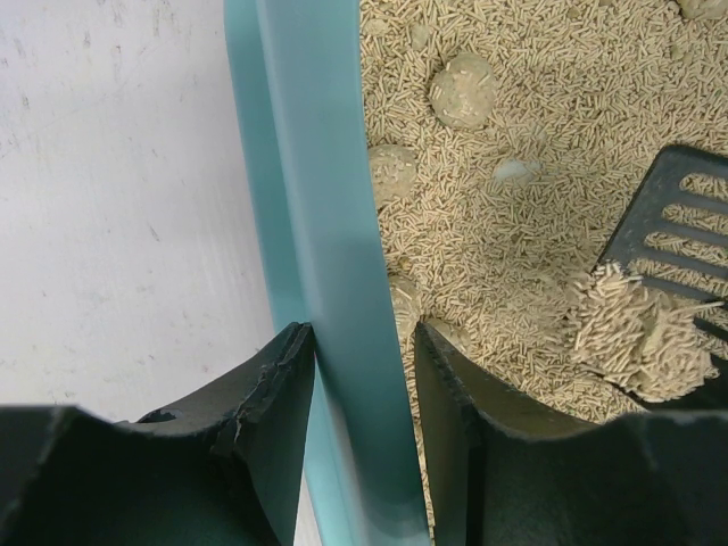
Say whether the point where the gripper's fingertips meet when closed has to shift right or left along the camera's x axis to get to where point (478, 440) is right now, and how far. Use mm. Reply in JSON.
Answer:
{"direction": "right", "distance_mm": 17}

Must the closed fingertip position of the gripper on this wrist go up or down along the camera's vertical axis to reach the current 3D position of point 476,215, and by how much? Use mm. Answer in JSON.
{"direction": "up", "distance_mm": 51}

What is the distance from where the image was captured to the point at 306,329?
13.3 centimetres

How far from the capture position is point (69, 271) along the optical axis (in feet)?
0.841

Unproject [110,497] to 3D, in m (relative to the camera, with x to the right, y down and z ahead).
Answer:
(-0.022, 0.019, 0.039)

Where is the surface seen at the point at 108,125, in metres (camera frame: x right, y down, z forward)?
(-0.139, -0.083, 0.240)

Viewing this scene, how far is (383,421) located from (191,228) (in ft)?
0.626

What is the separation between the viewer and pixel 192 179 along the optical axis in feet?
0.810

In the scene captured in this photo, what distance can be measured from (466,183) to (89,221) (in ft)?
0.693

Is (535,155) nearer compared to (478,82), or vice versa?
(478,82)

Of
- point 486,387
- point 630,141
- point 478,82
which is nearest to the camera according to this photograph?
point 486,387

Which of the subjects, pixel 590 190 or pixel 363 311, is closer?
pixel 363 311

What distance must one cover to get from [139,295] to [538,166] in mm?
236

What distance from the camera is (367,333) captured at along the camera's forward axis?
0.101 m

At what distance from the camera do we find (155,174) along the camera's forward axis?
0.246m

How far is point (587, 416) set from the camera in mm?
256

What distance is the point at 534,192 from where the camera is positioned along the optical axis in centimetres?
23.7

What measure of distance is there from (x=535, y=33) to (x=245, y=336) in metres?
0.225

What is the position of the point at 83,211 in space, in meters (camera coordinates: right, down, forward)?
(-0.159, -0.038, 0.249)

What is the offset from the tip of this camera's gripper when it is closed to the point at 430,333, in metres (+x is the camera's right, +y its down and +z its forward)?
(0.019, -0.002, -0.020)

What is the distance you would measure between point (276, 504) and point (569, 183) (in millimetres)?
217

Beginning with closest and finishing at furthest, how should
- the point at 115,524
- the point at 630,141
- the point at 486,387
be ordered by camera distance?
the point at 115,524
the point at 486,387
the point at 630,141

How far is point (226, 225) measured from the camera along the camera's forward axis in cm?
25.3

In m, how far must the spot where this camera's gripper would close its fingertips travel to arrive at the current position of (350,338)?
0.049

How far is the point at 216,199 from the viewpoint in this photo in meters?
0.249

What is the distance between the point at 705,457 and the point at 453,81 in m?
0.201

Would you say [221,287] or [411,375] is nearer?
[411,375]
